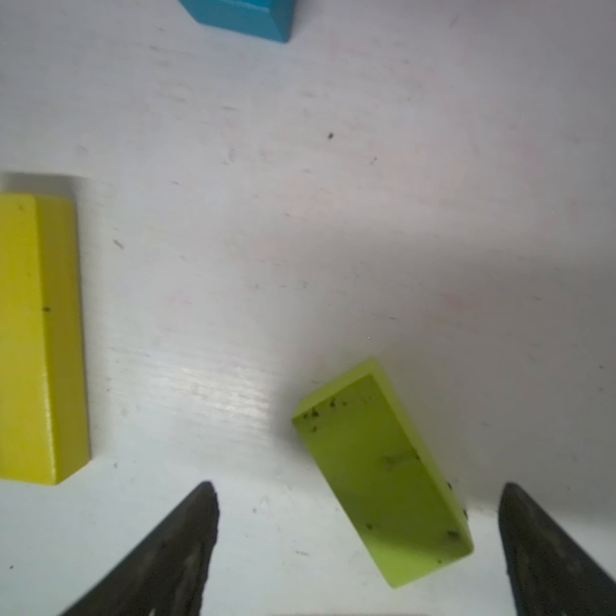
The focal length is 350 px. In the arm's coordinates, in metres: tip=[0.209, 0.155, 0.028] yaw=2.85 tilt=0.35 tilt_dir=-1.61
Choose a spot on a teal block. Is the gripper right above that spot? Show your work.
Teal block: pixel (261, 24)
Where the gripper would land: (354, 489)
Offset right in the image ≈ -0.027 m
Offset up in the image ≈ 0.120 m
Image right, in the arm's axes = (cos(yaw), sin(yaw)) = (cos(2.85), sin(2.85)) = (-0.958, 0.287)
Image up, in the arm's axes = (-sin(yaw), cos(yaw)) = (-0.287, -0.958)
Move = offset right × image right + offset up × image up = -0.027 × (-0.958, 0.287) + 0.120 × (-0.287, -0.958) = (-0.009, -0.123) m
Target = tip + move = (0.209, 0.155) + (-0.009, -0.123) = (0.200, 0.032) m
Length of the move = √((-0.009)² + (-0.123)²) = 0.123 m
Lined up (within 0.02 m)? 0.123 ≥ 0.02, so no
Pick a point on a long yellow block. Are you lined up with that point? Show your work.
Long yellow block: pixel (18, 232)
Where the gripper would land: (354, 489)
Offset right in the image ≈ -0.104 m
Offset up in the image ≈ 0.069 m
Image right, in the arm's axes = (cos(yaw), sin(yaw)) = (cos(2.85), sin(2.85)) = (-0.958, 0.287)
Image up, in the arm's axes = (-sin(yaw), cos(yaw)) = (-0.287, -0.958)
Move = offset right × image right + offset up × image up = -0.104 × (-0.958, 0.287) + 0.069 × (-0.287, -0.958) = (0.080, -0.096) m
Target = tip + move = (0.209, 0.155) + (0.080, -0.096) = (0.289, 0.059) m
Length of the move = √(0.080² + (-0.096)²) = 0.125 m
Lined up (within 0.02 m)? 0.125 ≥ 0.02, so no
